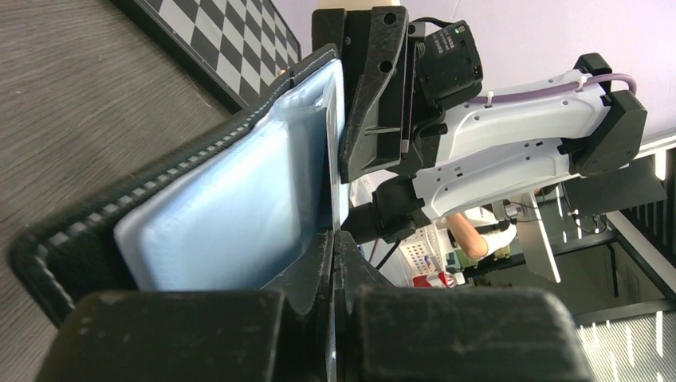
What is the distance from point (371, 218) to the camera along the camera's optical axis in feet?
1.765

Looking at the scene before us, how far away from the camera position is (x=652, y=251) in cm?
355.6

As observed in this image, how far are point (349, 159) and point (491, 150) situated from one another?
14.28 inches

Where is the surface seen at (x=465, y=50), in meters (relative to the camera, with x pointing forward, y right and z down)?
(0.284, 0.106, -0.117)

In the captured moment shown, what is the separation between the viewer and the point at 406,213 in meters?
0.498

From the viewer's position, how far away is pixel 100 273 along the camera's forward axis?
6.3 centimetres

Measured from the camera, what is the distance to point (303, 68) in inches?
5.34

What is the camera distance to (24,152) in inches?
7.27

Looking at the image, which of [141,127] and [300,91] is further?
[141,127]

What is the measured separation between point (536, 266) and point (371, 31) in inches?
45.50

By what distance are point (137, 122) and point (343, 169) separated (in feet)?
0.612

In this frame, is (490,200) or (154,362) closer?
(154,362)

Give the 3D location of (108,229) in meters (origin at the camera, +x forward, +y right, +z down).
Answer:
(0.064, -0.043, 0.007)

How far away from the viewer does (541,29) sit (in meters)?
0.646

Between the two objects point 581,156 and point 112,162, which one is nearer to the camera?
point 112,162

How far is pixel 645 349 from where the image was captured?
3538 mm

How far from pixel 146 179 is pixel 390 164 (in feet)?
0.566
